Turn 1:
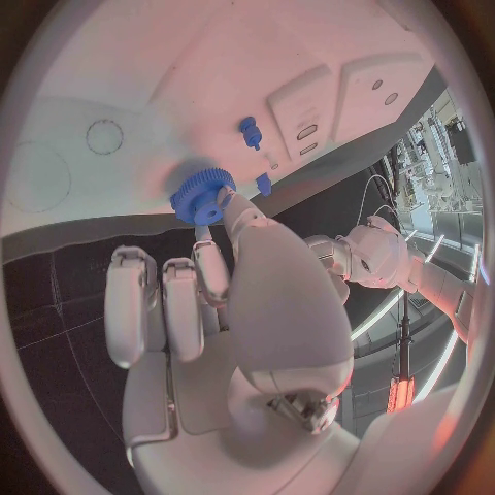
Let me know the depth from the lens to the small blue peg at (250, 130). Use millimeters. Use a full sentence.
Looking through the camera, the small blue peg at (250, 130) is about 96mm away.
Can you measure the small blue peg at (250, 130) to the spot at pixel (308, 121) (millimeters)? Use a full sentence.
Measured point to point, the small blue peg at (250, 130) and the spot at pixel (308, 121) are 64mm apart.
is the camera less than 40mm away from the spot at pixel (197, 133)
no
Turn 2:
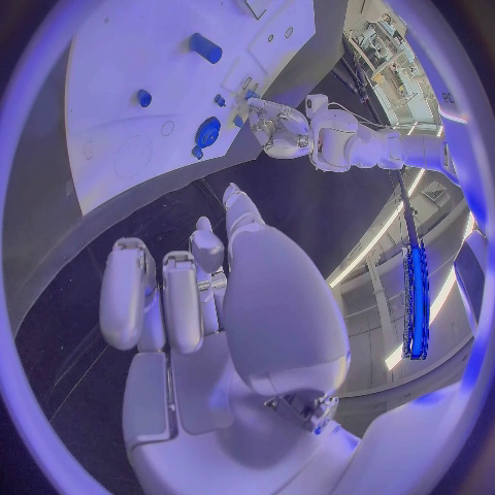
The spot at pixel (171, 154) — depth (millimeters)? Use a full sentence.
By my estimate, the spot at pixel (171, 154) is 225mm from the camera.
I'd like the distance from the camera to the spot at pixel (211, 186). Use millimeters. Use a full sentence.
In this image, the depth of the spot at pixel (211, 186) is roughly 1063mm.
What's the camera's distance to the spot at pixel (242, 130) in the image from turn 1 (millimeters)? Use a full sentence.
The spot at pixel (242, 130) in the image from turn 1 lies at roughly 100mm from the camera.
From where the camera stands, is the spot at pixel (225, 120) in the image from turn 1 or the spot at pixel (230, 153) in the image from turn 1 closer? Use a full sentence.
In the depth comparison of the spot at pixel (225, 120) in the image from turn 1 and the spot at pixel (230, 153) in the image from turn 1, the closer one is the spot at pixel (225, 120) in the image from turn 1.
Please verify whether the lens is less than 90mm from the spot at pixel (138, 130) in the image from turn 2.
no
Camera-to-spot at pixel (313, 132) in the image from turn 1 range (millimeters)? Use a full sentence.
Measured from the camera, the spot at pixel (313, 132) in the image from turn 1 is 123mm away.
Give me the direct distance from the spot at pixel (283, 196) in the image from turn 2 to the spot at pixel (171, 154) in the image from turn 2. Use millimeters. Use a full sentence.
A string stretched from the spot at pixel (283, 196) in the image from turn 2 to the spot at pixel (171, 154) in the image from turn 2 would measure 940mm.
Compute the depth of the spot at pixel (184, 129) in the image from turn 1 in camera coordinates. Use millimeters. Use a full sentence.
The picture puts the spot at pixel (184, 129) in the image from turn 1 at a depth of 80mm.
